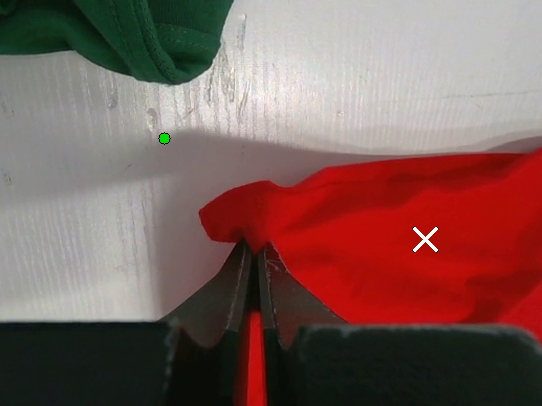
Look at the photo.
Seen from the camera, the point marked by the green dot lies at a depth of 0.169 metres.
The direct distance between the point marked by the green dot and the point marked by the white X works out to 0.159 metres.
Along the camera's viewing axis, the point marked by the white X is 0.241 metres out.
